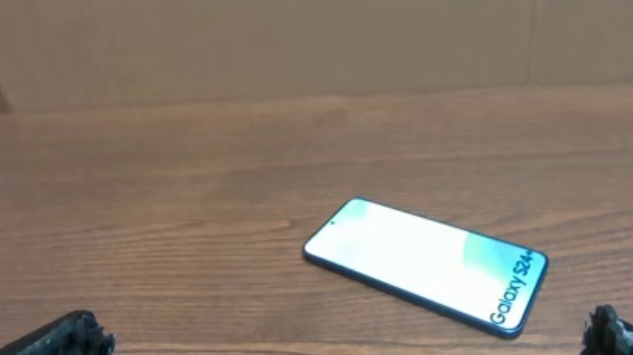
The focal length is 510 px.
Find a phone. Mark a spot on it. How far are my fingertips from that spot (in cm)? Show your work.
Where the fingertips would meet: at (345, 338), depth ≈ 9.5 cm
Phone: at (450, 268), depth ≈ 33.4 cm
Ahead = object depth − fingertip depth = 33.4 − 9.5 = 23.9 cm
Right of the fingertips ≈ 6.7 cm
Down from the fingertips ≈ 3.8 cm
Straight-line distance = √(ahead² + right² + down²) = √(23.9² + 6.7² + 3.8²) = 25.1 cm
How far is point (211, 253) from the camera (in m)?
0.383
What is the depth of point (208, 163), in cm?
50.5
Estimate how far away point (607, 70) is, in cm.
59.8
